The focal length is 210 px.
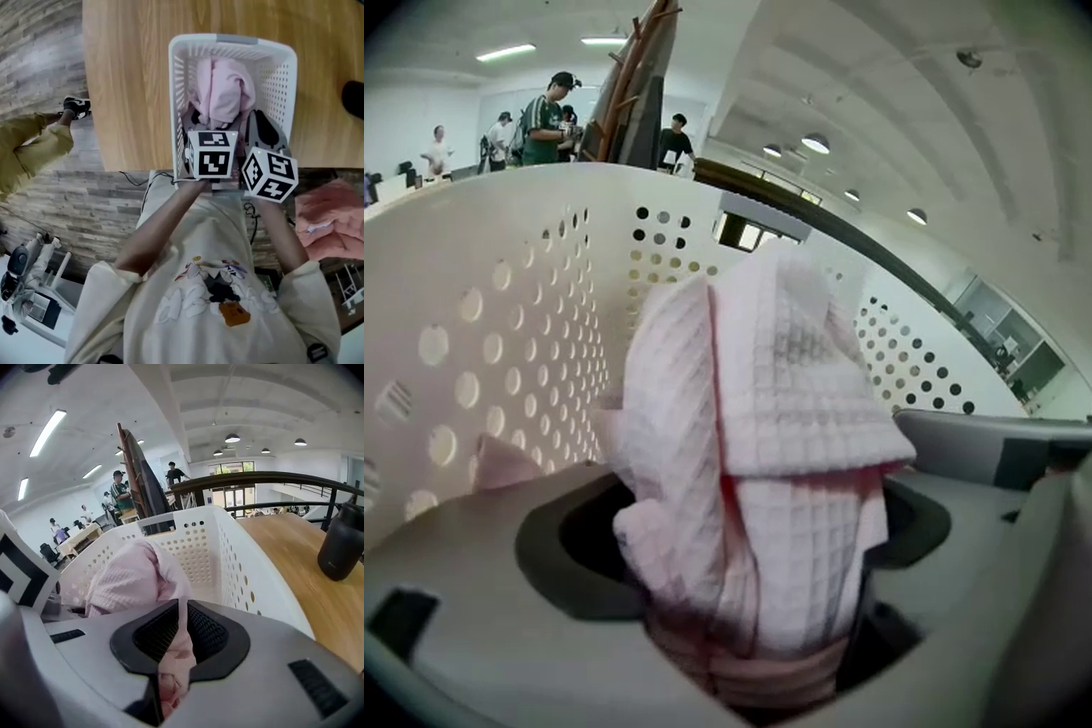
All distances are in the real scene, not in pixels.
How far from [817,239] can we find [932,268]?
6821 mm

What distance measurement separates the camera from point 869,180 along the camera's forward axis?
13.991 ft

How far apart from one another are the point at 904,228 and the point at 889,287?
7351 mm

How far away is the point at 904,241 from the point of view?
435.7 cm

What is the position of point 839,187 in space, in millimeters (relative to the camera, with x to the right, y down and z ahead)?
(3287, -5394, 4835)

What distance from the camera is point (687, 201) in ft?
0.451

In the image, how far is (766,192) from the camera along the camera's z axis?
21.69 inches

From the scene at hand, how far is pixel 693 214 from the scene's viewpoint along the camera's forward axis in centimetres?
14.5

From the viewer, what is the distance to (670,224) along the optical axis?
14.9cm

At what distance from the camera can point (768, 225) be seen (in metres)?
0.158

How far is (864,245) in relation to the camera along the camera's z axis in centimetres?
68.8

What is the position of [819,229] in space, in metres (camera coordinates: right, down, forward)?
(0.323, -0.485, 0.650)

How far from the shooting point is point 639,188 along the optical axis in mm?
129

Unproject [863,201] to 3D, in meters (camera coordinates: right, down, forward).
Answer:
(4.183, -5.157, 4.962)
